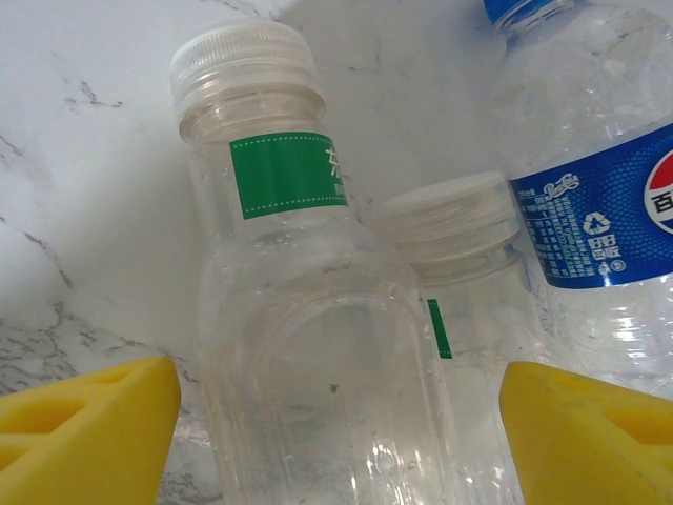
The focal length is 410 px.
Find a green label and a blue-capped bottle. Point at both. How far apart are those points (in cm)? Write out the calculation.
Green label: pixel (286, 173), depth ~ 9.6 cm
Blue-capped bottle: pixel (580, 121), depth ~ 12.8 cm
Offset across the image ~ 9.1 cm
Depth offset = 12.8 - 9.6 = 3.2 cm
Straight-line distance = sqrt(offset across the image**2 + depth offset**2) = sqrt(9.1**2 + 3.2**2) = 9.6 cm
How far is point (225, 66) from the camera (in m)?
0.097
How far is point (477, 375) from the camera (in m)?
0.170
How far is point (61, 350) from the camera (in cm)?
12.4
